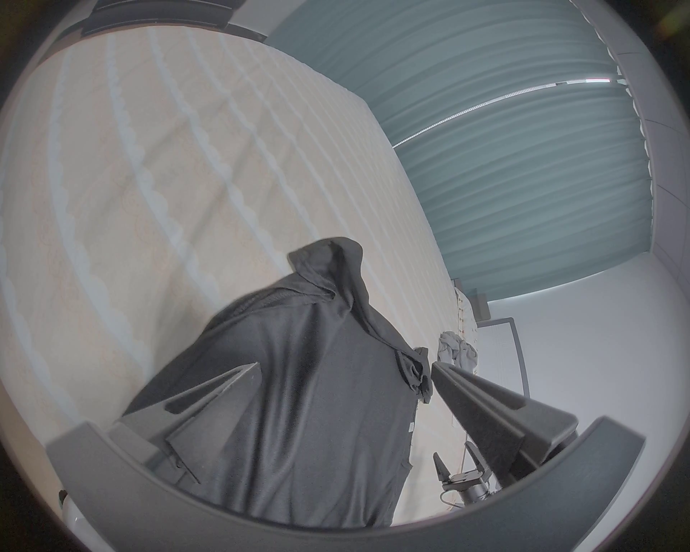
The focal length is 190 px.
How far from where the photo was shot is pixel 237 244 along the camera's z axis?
15.9 cm

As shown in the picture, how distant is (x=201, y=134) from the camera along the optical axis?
0.140 metres

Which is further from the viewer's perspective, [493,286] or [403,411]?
[493,286]

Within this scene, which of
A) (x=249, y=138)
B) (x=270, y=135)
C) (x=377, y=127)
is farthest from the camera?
(x=377, y=127)

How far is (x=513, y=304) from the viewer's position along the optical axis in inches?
54.25

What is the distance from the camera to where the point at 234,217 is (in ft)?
0.535

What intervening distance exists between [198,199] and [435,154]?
151.3cm

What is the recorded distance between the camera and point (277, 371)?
15.5cm

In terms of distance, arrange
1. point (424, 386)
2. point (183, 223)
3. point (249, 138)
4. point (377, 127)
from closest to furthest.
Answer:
1. point (183, 223)
2. point (249, 138)
3. point (424, 386)
4. point (377, 127)

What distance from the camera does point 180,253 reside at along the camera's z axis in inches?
4.68

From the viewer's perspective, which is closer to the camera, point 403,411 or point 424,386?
point 403,411

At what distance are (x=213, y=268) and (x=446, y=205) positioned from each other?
1.593 meters

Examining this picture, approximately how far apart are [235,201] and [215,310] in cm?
11.0

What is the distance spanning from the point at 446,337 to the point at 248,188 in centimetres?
76.4

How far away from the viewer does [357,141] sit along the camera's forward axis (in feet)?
1.639

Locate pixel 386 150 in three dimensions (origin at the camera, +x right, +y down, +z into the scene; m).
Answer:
(0.206, -0.610, 0.787)

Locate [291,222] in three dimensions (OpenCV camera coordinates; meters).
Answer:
(-0.064, -0.065, 0.220)

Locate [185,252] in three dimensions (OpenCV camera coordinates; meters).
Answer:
(-0.128, -0.018, 0.122)

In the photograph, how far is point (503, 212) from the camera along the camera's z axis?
44.54 inches

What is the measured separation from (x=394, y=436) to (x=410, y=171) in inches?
60.99

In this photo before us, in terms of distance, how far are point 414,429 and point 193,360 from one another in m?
0.480

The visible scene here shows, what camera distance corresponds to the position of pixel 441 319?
75.2 cm
